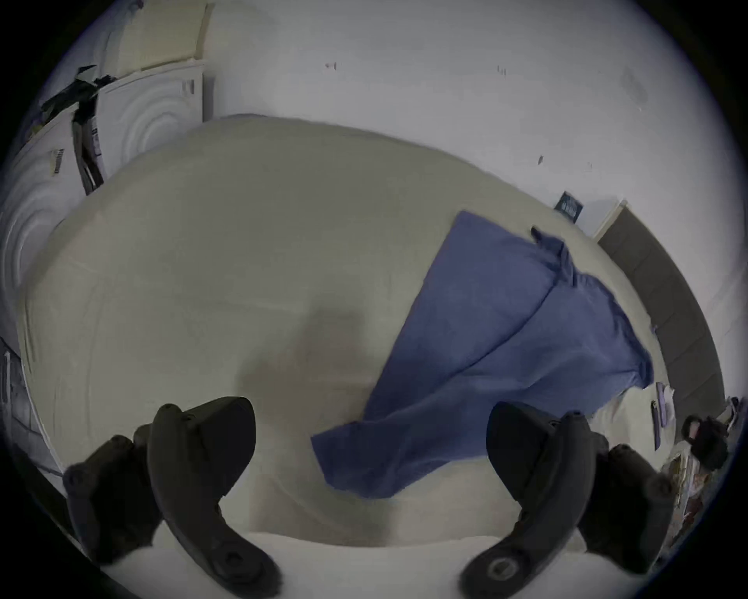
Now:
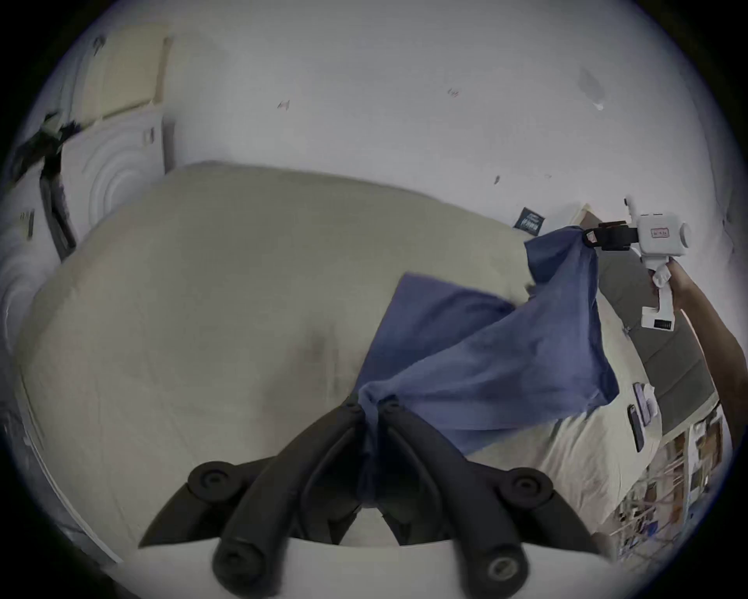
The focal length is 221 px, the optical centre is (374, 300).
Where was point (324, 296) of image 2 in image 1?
[380, 217]
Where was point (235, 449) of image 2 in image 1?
[260, 357]
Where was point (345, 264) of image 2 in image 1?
[399, 196]
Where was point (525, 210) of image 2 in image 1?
[565, 194]
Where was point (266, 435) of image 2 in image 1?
[304, 343]
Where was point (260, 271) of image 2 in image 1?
[311, 190]
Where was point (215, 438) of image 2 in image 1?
[235, 343]
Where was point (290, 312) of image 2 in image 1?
[343, 224]
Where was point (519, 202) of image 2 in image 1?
[561, 186]
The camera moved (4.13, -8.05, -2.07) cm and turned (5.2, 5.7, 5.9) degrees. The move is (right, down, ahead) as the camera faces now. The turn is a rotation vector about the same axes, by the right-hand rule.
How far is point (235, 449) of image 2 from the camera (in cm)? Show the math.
In image 1: (260, 357)
Lens distortion: too large to triangulate
Depth by eye ≈ 15.7 cm
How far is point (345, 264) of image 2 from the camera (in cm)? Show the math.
In image 1: (399, 196)
Lens distortion: too large to triangulate
Depth by eye ≈ 38.5 cm
